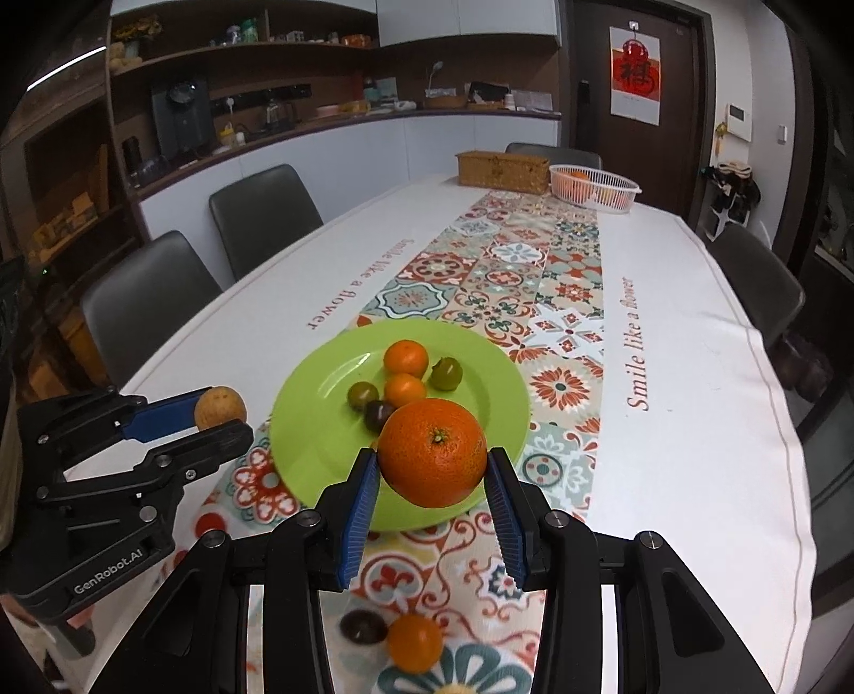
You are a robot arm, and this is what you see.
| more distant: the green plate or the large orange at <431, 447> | the green plate |
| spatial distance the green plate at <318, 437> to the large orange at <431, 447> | 7.1 inches |
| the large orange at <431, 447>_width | 1.6 inches |
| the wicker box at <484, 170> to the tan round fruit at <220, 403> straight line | 35.7 inches |
